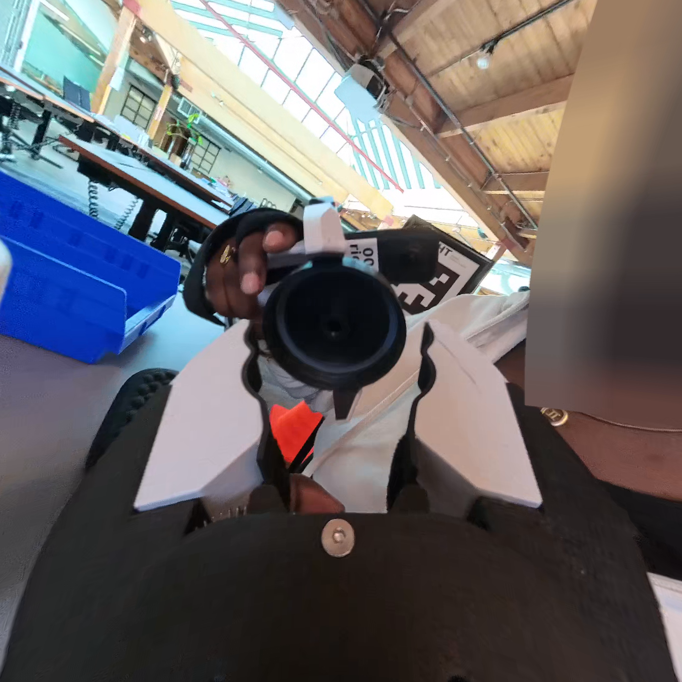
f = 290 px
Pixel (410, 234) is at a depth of 0.228 m.
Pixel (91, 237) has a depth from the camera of 0.431 m.
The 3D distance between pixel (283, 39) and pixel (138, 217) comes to 4.856 m.
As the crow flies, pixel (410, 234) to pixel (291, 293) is 0.147 m.
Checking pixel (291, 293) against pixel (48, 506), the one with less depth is pixel (291, 293).
